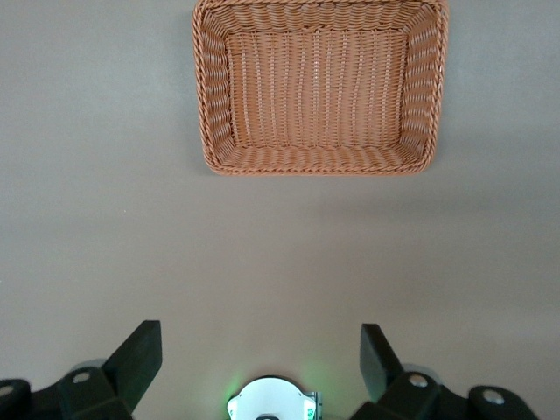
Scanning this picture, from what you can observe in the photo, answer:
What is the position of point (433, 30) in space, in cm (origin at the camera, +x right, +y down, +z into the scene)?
(20.5, -24.9, 45.6)

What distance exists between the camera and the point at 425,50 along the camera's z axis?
475 millimetres

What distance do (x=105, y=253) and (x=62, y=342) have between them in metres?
0.232

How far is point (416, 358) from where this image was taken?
682mm

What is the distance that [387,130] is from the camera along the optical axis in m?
0.543

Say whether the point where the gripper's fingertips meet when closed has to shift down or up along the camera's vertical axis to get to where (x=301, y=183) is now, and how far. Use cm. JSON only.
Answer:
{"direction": "up", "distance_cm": 11.4}

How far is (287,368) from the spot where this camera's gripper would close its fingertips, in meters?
0.589

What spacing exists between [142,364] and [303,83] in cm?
48.1

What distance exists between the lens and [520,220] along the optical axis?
23.27 inches

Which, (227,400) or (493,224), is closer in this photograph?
(493,224)

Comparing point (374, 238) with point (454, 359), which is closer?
point (374, 238)

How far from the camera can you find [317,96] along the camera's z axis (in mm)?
531

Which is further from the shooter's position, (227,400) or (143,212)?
(227,400)

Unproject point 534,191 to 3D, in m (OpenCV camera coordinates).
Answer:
(0.430, -0.039, 0.575)

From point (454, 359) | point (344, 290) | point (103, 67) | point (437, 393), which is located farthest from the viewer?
point (454, 359)

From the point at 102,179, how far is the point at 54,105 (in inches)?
5.37

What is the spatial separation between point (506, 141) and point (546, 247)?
8.51 inches

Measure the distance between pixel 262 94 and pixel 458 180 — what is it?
0.359 meters

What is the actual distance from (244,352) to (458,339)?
42.6cm

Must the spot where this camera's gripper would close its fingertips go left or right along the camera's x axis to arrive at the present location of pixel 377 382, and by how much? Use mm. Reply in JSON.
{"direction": "right", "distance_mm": 45}

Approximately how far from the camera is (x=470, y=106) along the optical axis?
0.536m

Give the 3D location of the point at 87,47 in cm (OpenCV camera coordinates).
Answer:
(-30.2, -25.6, 51.8)

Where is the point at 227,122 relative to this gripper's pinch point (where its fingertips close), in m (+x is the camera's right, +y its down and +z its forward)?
(-0.078, -0.206, 0.371)

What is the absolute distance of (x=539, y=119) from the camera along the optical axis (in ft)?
1.772

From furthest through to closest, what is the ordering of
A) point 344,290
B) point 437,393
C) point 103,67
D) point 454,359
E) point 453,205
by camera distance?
point 454,359
point 344,290
point 453,205
point 103,67
point 437,393

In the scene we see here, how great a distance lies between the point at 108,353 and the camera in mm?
691

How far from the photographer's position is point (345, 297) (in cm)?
64.2
